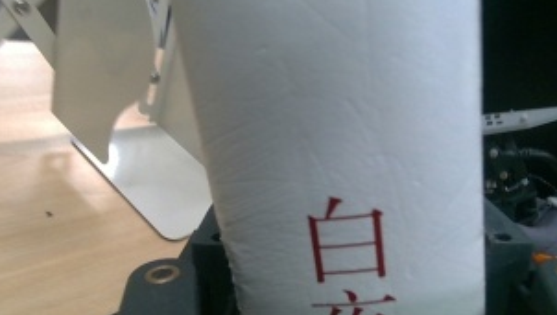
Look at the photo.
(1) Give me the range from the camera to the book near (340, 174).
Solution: 2.2 in
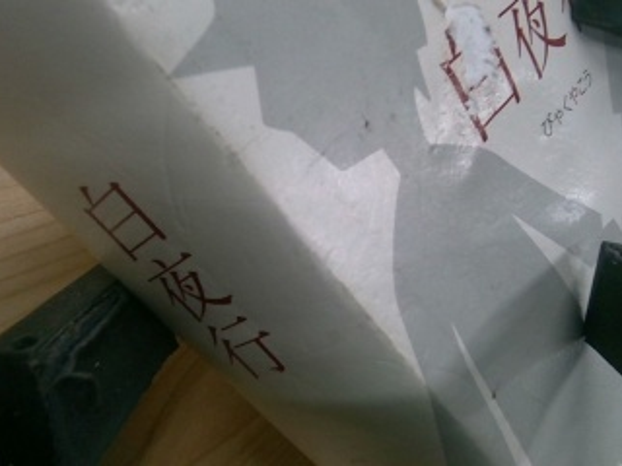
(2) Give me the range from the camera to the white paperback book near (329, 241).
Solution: 2.2 in
